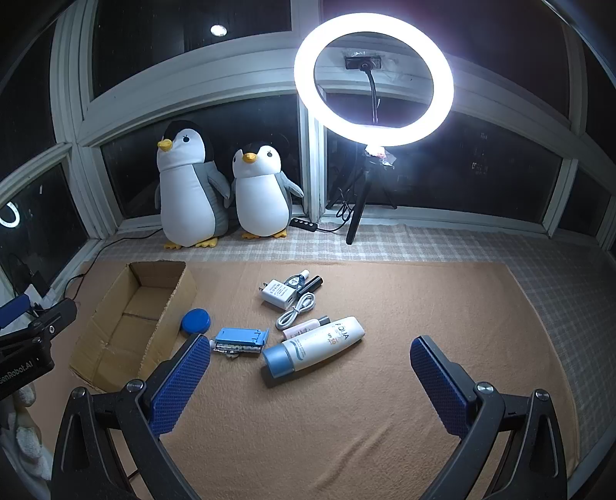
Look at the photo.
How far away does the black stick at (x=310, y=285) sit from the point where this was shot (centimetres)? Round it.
Around 40 centimetres.
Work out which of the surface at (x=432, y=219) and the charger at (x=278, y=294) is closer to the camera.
It looks like the charger at (x=278, y=294) is nearer.
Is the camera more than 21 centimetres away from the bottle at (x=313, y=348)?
yep
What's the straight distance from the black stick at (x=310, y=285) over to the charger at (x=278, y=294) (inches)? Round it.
It's about 2 inches.
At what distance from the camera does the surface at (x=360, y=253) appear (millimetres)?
488 millimetres, roughly.
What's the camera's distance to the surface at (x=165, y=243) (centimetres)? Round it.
I'd say 55 centimetres.
